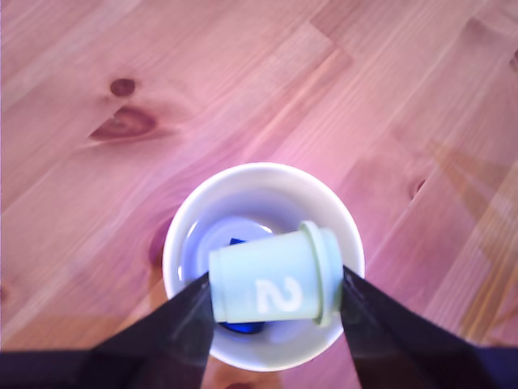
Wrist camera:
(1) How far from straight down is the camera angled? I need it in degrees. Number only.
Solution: 17
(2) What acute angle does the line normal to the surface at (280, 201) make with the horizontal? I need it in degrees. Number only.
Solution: 6
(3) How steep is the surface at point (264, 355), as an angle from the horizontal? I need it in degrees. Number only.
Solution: 78
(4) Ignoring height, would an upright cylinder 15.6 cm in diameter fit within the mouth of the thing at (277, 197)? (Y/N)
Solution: N.
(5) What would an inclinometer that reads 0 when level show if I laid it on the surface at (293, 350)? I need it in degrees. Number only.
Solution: 77
